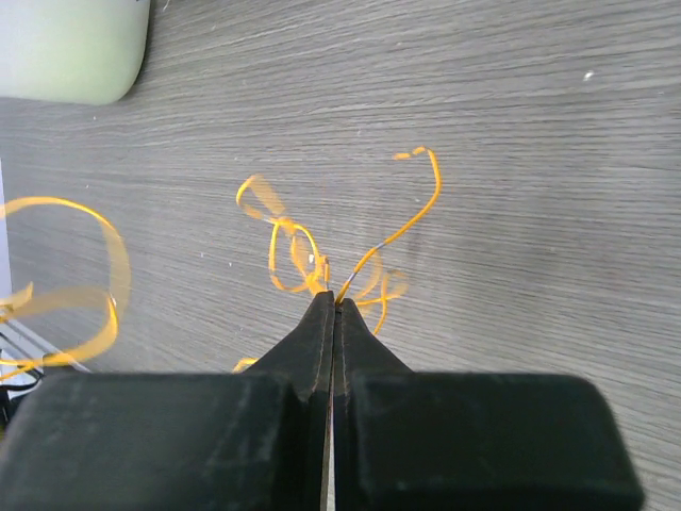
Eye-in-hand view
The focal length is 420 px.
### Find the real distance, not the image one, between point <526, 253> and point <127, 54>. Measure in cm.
33.0 cm

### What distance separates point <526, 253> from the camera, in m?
0.191 m

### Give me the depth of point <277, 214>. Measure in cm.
28.1 cm

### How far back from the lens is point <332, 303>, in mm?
133 mm

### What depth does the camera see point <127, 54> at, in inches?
12.9 in

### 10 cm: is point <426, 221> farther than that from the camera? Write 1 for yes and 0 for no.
1

